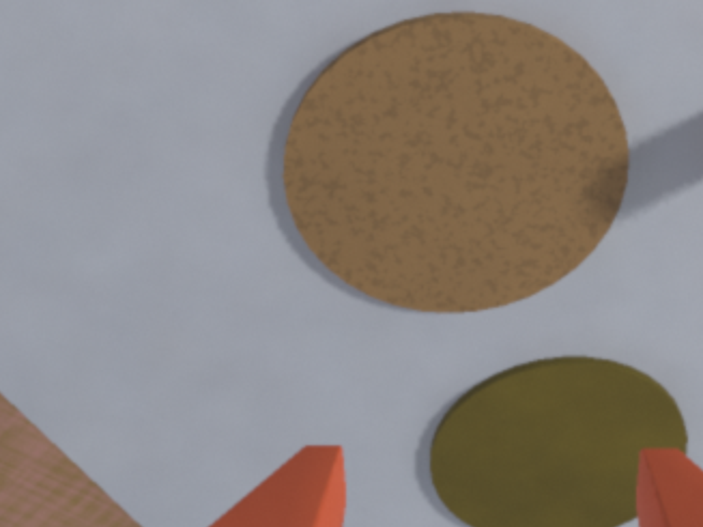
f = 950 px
Is it the case that the surface at (626, 151) is closer to the camera than the coaster near (551, 448)? Answer yes or no.
Yes
Is it the case that the surface at (259, 261) is closer to the camera than the surface at (145, 513)? Answer yes or no.
Yes
From this vantage point, how far off is the surface at (138, 315)? Round it. Answer in a sentence.
Relative to the camera, the surface at (138, 315) sits at a depth of 32 centimetres.
Need depth of the surface at (259, 431) from the camera. Round it. Answer in a sentence.
Looking through the camera, the surface at (259, 431) is about 35 centimetres away.
How far off is the surface at (454, 411) from whoever took this picture? Round it. Answer in a sentence.
The scene depth at the surface at (454, 411) is 34 centimetres.
